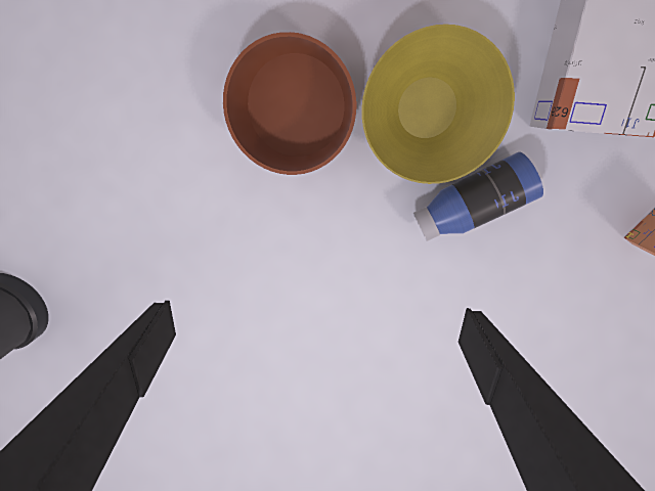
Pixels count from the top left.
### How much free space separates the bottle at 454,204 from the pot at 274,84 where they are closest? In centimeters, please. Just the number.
9

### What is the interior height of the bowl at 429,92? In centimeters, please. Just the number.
4

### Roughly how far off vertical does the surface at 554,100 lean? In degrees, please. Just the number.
1

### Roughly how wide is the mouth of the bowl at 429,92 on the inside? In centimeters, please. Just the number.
11

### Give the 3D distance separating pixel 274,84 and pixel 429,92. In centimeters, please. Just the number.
14

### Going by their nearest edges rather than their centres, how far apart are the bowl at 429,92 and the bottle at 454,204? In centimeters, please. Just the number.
2

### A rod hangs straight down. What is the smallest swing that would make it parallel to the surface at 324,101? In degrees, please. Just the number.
90

